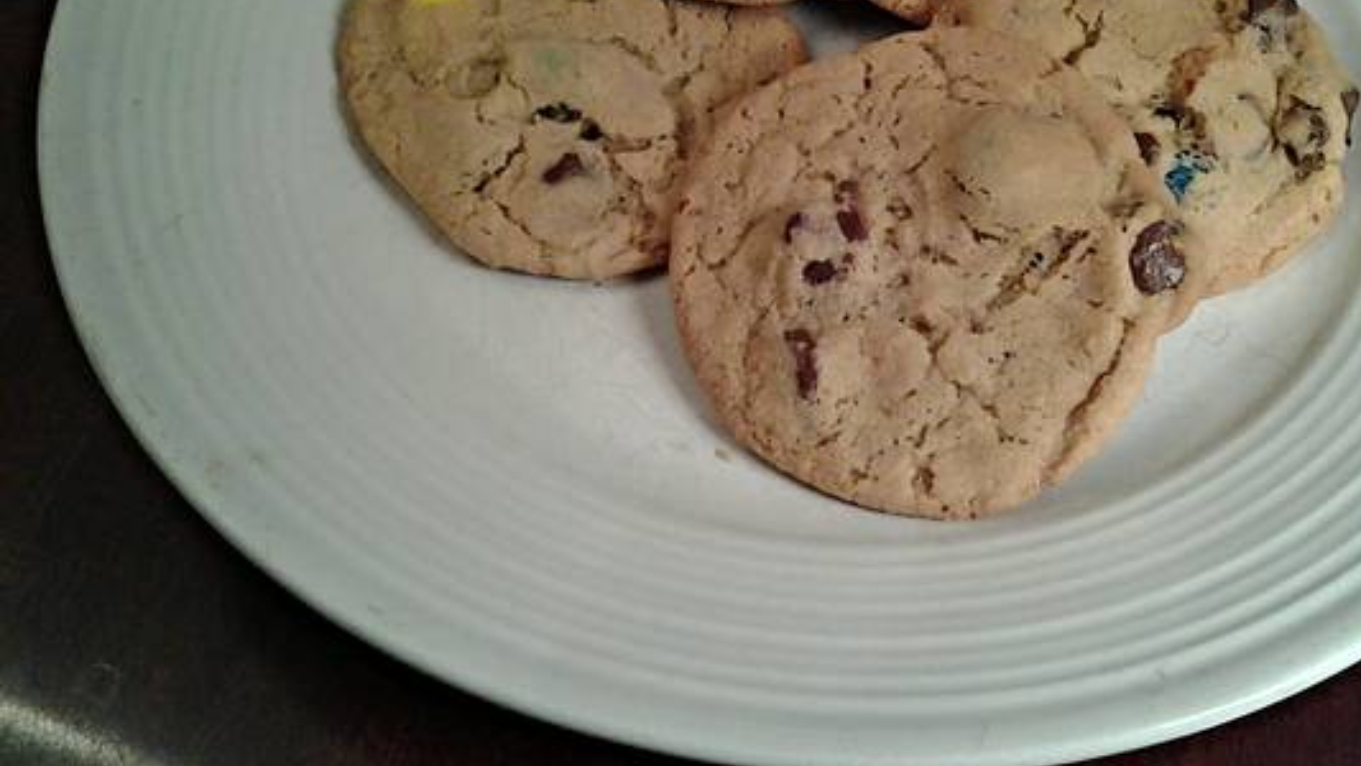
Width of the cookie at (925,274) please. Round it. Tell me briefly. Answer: The cookie at (925,274) is approximately 7 centimetres in width.
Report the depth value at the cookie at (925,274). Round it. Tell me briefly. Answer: From the viewpoint of this photo, the cookie at (925,274) is 37 centimetres away.
